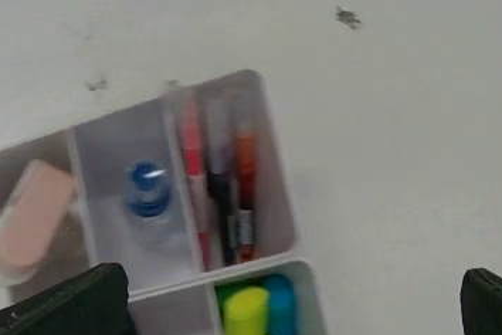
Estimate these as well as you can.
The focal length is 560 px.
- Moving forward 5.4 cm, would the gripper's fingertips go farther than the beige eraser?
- No.
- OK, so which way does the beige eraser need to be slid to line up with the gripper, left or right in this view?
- Right.
